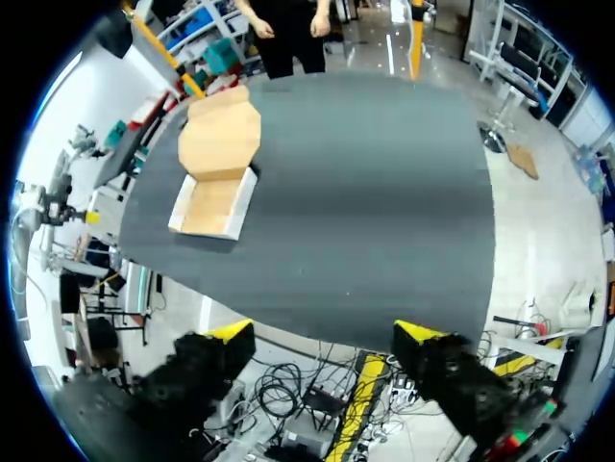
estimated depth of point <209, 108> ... 314 mm
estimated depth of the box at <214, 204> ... 405 mm
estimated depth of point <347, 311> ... 308 mm
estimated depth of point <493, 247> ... 276 mm
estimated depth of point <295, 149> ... 398 mm
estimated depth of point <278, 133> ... 423 mm
